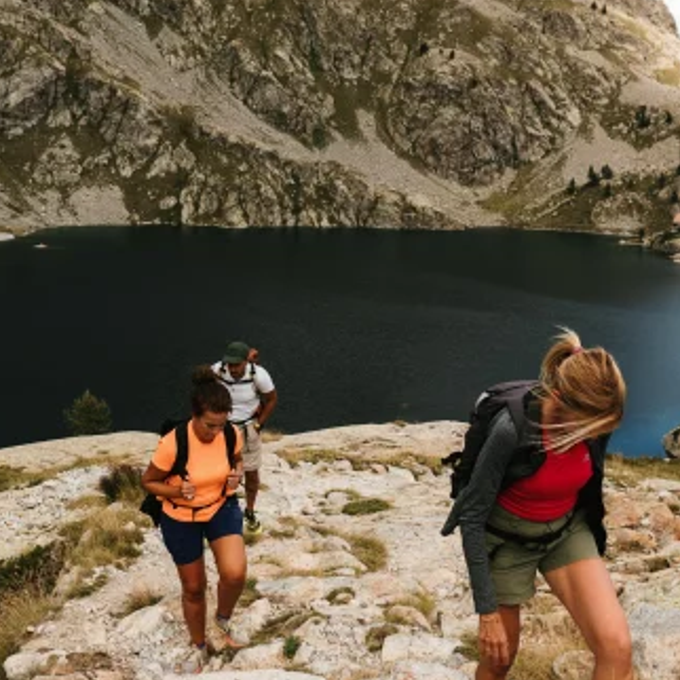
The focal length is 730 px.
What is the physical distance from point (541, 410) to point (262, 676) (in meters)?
5.63

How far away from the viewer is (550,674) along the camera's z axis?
28.2ft

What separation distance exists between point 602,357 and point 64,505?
22589 mm

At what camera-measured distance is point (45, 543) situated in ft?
60.6

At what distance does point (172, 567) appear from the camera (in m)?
14.6

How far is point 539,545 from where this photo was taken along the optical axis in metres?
6.61

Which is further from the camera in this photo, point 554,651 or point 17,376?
point 17,376

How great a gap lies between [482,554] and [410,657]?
446cm

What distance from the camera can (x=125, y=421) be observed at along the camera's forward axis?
225 feet

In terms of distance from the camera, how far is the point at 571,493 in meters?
6.47

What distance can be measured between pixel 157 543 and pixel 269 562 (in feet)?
9.05

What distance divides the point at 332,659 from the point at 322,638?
0.64 meters

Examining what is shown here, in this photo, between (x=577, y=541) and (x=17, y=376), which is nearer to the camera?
(x=577, y=541)

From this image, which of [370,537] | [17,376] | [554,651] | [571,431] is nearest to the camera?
[571,431]

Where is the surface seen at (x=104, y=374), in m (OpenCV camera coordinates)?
(-24.82, 3.22, 80.09)

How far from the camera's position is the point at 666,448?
60.5 m

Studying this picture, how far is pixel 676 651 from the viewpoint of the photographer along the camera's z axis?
8.46 meters

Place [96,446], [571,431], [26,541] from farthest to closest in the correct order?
[96,446] > [26,541] > [571,431]

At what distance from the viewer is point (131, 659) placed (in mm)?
10707

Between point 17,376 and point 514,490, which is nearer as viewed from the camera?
point 514,490

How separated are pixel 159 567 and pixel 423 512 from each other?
877 centimetres

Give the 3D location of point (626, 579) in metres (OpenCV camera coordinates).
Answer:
(4.71, 3.83, 12.66)

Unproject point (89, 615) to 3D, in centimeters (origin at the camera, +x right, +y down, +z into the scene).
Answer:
(-385, 415, 1231)
